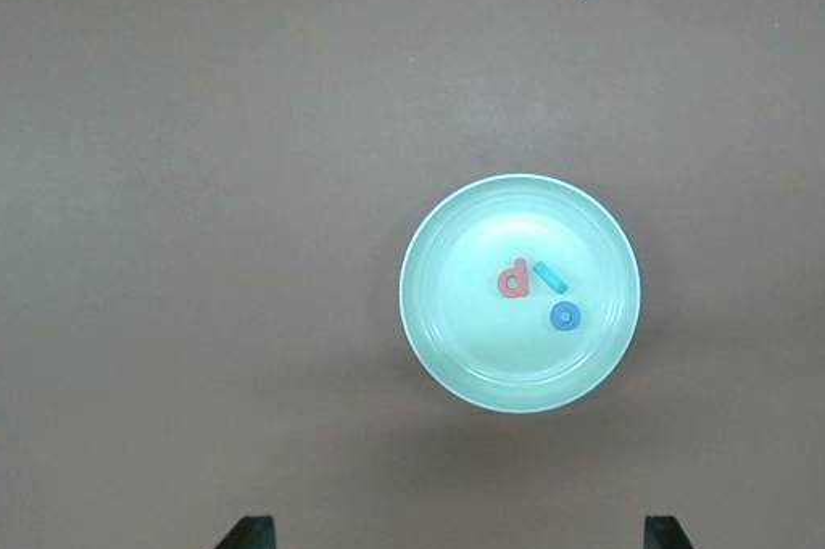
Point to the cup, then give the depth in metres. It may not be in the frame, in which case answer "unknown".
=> unknown
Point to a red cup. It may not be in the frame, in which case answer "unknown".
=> unknown
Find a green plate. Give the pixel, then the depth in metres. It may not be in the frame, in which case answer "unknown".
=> (442,335), 0.53 m
